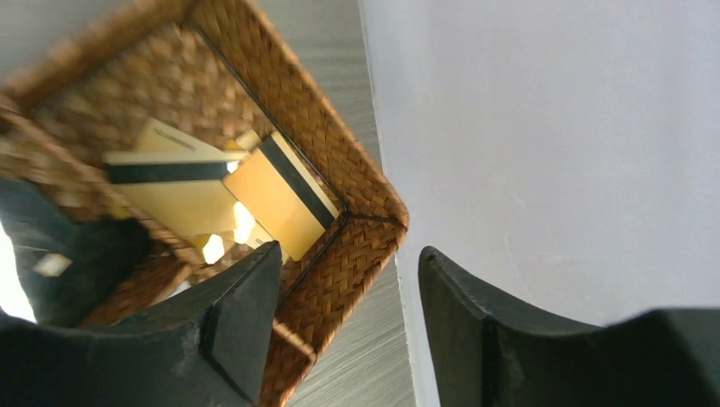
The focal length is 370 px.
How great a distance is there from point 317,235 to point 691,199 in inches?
9.03

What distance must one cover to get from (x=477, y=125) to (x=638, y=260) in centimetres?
12.7

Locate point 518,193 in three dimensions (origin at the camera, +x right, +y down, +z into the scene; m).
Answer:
(0.111, -0.010, 0.249)

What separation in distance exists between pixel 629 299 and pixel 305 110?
0.737 feet

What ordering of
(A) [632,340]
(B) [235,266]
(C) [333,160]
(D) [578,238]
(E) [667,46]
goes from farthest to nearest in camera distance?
(C) [333,160], (D) [578,238], (E) [667,46], (B) [235,266], (A) [632,340]

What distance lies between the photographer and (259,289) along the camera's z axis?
0.379 ft

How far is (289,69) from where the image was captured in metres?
0.208

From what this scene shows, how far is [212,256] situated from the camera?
0.816ft

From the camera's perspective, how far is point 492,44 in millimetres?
237

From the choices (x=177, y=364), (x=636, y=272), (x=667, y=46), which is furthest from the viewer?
(x=636, y=272)

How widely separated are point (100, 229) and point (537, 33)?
28.1 centimetres

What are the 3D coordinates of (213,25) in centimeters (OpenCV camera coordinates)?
(-8.6, -11.1, 22.1)

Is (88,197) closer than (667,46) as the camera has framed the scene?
No

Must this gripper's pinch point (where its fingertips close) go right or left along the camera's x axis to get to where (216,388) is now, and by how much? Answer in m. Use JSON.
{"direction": "left", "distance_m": 0.028}

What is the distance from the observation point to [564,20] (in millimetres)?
201

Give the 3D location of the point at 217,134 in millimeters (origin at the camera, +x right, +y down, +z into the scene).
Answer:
(-94, -51, 250)

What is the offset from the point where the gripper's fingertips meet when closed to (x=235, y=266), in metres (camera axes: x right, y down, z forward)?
(-0.034, 0.000, -0.035)

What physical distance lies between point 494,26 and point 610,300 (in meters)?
0.184

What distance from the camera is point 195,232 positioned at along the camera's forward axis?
0.793ft

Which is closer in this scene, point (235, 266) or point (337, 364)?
point (235, 266)

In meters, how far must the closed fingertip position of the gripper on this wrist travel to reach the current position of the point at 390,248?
0.100

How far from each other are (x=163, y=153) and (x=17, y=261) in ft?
0.306

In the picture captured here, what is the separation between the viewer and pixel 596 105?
19.9 cm

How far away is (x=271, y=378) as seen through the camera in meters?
0.225

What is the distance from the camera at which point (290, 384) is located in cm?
21.2

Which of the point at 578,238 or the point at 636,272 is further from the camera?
the point at 578,238

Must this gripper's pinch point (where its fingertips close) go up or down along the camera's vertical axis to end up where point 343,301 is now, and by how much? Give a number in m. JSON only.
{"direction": "down", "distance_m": 0.043}
